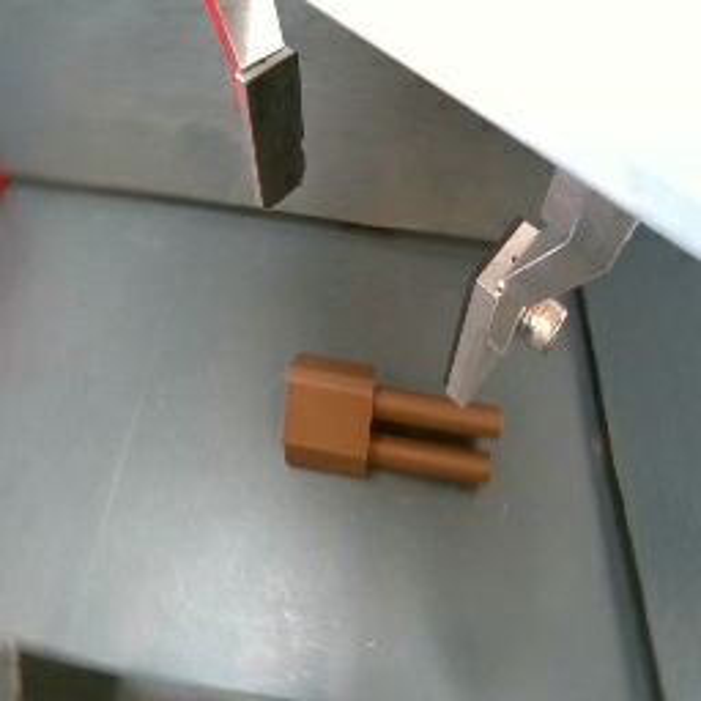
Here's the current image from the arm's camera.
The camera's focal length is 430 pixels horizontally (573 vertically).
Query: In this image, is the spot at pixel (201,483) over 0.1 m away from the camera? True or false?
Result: True.
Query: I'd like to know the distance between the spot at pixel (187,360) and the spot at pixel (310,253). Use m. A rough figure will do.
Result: 0.09
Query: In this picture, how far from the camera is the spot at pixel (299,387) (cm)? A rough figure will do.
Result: 20
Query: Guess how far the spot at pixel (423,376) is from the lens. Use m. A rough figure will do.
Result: 0.24
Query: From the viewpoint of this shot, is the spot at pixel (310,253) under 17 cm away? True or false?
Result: False.
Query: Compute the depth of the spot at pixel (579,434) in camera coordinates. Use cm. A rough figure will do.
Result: 23
